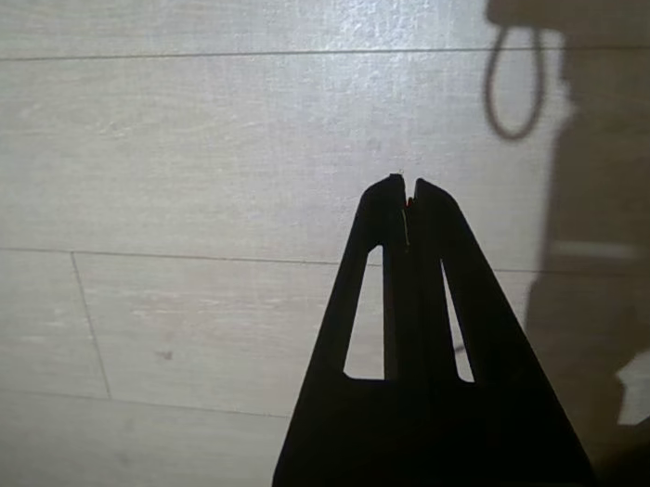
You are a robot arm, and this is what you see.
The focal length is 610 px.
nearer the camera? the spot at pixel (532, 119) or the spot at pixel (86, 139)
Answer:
The spot at pixel (532, 119).
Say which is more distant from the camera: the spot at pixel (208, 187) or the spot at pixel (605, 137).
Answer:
The spot at pixel (208, 187).
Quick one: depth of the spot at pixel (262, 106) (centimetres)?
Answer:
Approx. 53.6 cm.
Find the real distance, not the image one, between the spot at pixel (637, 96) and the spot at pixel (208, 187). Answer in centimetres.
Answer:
Approx. 38.3 cm.
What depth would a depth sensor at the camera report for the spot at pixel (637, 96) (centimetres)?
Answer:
Approx. 46.4 cm.
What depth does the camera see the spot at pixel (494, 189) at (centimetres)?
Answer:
Approx. 52.3 cm.
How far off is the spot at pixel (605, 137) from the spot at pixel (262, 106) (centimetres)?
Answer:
Approx. 29.3 cm.
